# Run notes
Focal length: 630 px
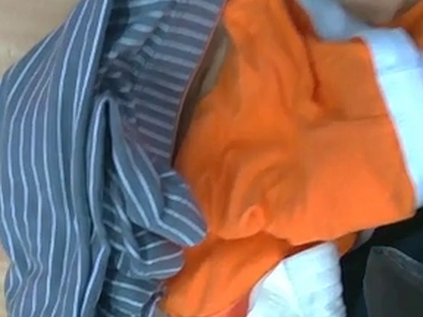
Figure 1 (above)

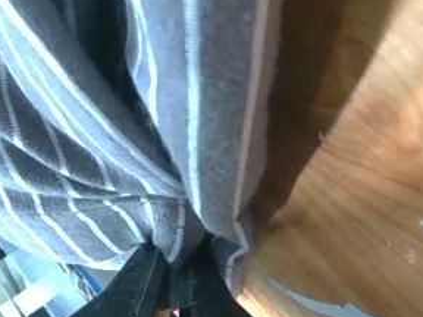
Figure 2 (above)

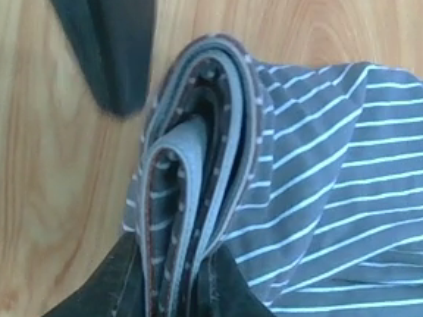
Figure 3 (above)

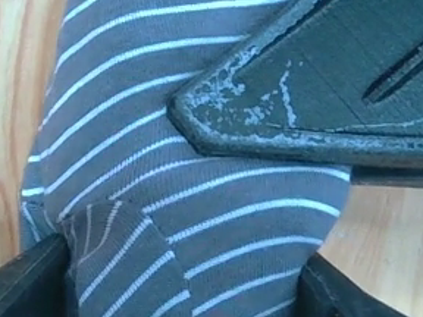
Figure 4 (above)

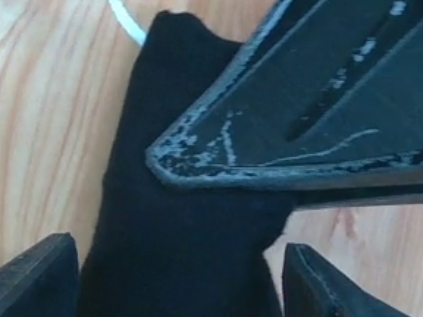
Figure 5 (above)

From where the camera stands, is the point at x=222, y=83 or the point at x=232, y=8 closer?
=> The point at x=222, y=83.
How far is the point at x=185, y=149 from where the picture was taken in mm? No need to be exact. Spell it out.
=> One hundred fifty-seven millimetres.
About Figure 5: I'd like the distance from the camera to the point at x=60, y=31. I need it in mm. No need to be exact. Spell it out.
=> One hundred seventy-four millimetres.
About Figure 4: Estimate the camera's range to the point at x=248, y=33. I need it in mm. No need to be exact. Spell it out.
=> One hundred twenty-five millimetres.
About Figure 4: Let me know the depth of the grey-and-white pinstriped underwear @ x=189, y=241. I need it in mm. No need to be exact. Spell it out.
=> One hundred sixteen millimetres.
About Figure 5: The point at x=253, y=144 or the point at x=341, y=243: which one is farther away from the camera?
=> The point at x=341, y=243.
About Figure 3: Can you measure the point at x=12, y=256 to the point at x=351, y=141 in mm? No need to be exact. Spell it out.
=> One hundred fifteen millimetres.
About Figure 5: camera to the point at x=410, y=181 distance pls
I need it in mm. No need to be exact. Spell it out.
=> One hundred thirty-six millimetres.
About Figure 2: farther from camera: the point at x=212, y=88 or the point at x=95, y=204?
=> The point at x=95, y=204.
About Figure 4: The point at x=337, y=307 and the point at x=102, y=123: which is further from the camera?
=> The point at x=102, y=123.
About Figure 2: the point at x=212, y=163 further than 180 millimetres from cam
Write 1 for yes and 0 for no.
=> 0
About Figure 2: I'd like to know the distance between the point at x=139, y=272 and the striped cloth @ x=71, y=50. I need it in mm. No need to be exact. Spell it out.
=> Forty-seven millimetres.
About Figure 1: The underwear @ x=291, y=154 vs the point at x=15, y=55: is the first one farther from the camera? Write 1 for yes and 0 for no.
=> 0
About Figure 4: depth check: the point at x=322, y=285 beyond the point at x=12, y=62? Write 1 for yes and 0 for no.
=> 0
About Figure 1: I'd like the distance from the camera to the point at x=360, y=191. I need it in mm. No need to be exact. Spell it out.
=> Two hundred forty-seven millimetres.
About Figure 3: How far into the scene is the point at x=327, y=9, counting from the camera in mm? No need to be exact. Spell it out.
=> Two hundred thirty-two millimetres.
